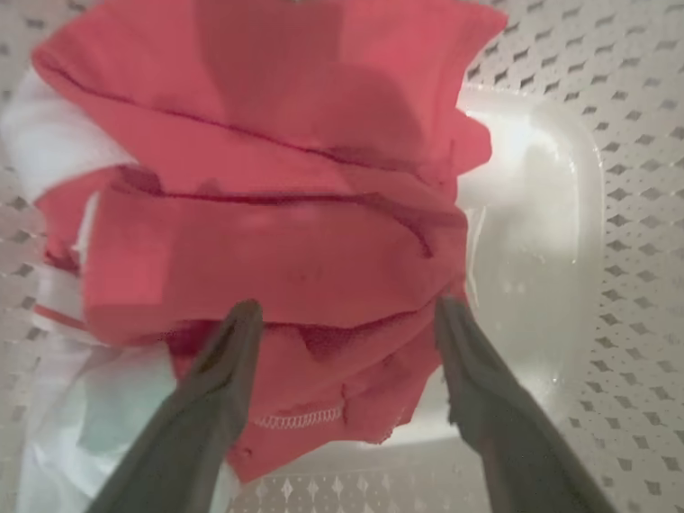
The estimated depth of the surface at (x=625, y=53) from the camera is 13.5 centimetres.
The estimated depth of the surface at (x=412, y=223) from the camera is 15.9 centimetres.
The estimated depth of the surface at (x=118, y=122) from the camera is 13.7 centimetres.
